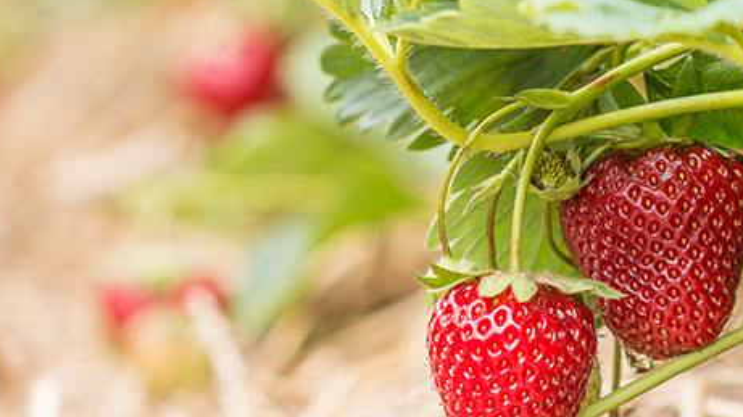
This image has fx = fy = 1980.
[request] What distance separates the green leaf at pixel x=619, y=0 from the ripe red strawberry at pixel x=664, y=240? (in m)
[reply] 0.05
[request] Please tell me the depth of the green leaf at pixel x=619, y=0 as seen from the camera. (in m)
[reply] 0.30
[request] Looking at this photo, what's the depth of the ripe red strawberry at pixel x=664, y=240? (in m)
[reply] 0.33
